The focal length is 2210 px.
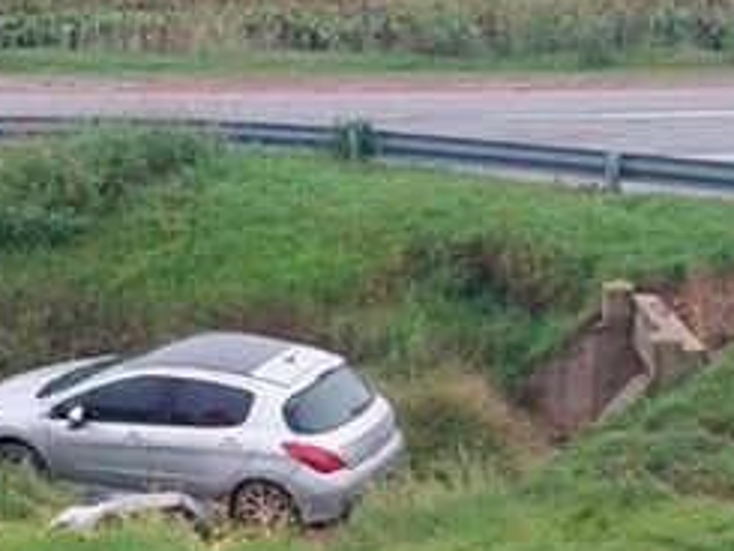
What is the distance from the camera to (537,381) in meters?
19.3

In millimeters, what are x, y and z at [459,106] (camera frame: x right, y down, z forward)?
(1240, -2260, 29611)

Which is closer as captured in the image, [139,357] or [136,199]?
[139,357]

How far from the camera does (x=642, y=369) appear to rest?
18.1 meters

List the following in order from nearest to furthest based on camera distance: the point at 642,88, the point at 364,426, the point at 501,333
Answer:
1. the point at 364,426
2. the point at 501,333
3. the point at 642,88

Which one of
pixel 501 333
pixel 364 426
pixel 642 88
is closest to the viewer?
pixel 364 426

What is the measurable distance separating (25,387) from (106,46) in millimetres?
19065

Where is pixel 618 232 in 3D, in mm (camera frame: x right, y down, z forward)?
(2307, -397, 20313)

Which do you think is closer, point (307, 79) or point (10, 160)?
point (10, 160)

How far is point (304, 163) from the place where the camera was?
23136 mm

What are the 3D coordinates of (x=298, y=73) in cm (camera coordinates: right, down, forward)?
(-104, -304, 3326)

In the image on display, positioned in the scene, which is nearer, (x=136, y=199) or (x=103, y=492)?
(x=103, y=492)

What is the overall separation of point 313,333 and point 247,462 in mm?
4619

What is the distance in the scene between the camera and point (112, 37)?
36.7 m

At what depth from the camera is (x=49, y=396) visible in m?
17.1

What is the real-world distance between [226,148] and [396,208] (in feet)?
8.60

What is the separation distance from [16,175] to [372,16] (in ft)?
54.5

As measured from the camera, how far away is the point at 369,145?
23212mm

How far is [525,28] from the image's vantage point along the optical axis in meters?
35.1

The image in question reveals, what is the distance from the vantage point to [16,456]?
16968 mm

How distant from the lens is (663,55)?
34184 mm

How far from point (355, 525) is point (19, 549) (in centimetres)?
225

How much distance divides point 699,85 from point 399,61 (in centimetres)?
509
